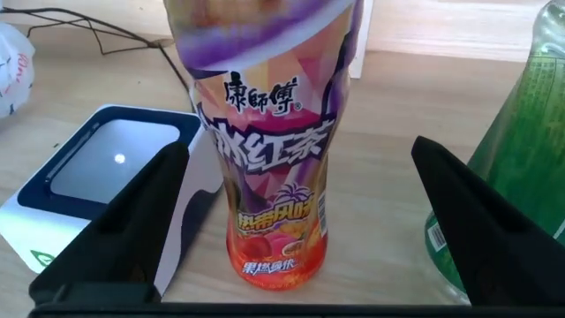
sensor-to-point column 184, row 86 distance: 38.4cm.
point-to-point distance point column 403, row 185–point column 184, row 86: 29.6cm.
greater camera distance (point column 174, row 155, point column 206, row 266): Point column 206, row 266.
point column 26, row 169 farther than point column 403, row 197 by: 4.4cm.
